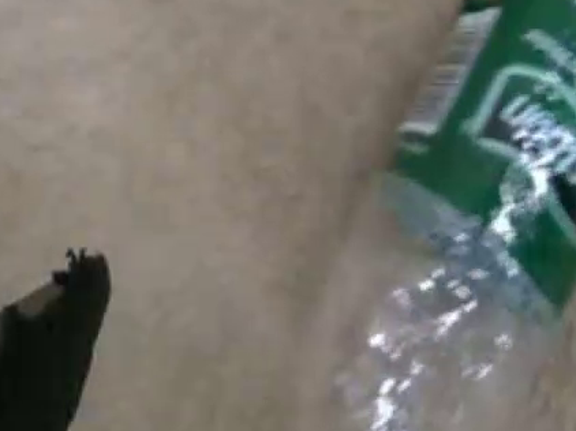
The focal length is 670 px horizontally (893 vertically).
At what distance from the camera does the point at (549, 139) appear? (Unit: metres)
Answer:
0.166 m
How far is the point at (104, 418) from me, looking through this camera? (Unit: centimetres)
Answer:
20.8 cm
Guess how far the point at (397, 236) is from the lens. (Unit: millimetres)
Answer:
180 mm
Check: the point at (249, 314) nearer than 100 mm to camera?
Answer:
no
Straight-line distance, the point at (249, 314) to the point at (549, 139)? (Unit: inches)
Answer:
3.9 in
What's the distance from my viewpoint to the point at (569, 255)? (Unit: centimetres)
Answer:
16.9 cm
